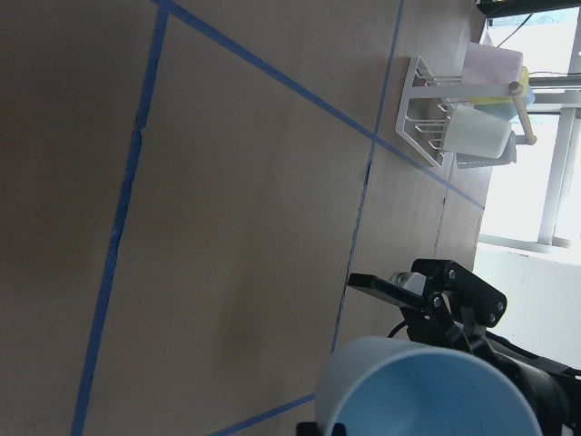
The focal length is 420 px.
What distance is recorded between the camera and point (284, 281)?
519 mm

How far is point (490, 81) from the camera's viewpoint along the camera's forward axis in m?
0.653

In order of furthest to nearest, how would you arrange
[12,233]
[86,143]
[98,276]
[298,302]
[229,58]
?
[298,302]
[229,58]
[98,276]
[86,143]
[12,233]

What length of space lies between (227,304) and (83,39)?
27.3cm

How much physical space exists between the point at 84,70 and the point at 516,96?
57.7 cm

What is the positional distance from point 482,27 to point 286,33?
30.15 inches

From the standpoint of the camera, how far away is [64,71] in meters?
0.281

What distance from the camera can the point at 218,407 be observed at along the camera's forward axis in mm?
458

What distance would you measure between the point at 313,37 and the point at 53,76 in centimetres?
30.4

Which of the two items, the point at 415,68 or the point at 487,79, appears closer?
the point at 487,79

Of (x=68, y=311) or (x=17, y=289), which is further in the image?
(x=68, y=311)

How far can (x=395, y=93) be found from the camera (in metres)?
0.683

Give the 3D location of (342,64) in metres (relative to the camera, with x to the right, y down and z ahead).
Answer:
(0.067, -0.201, 0.547)

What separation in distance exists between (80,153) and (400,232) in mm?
614

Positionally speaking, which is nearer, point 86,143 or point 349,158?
point 86,143

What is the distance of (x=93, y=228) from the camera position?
0.314m

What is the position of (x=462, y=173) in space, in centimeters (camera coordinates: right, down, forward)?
(42.8, -11.8, 105.3)

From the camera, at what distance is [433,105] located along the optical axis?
2.690 ft

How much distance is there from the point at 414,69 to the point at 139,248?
0.561 m

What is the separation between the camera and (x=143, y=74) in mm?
327

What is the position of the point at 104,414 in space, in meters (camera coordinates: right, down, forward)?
(-0.153, 0.159, 0.346)

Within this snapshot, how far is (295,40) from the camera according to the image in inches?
18.32

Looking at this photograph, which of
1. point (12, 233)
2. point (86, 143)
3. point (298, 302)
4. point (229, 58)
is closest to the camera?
point (12, 233)
